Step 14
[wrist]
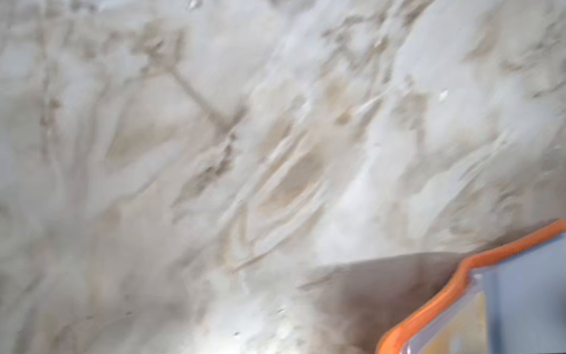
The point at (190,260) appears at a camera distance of 12.6 centimeters.
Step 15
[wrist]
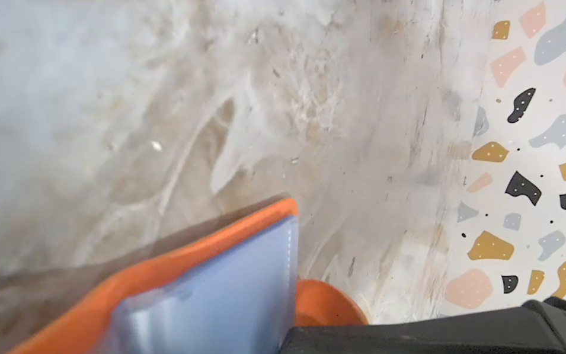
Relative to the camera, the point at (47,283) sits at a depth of 6.1 centimeters.
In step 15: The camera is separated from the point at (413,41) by 23.4 centimeters.
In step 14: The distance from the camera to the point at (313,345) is 14.7 centimeters.
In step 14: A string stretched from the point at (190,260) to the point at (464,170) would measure 12.3 centimeters.
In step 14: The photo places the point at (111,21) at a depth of 11.7 centimeters.
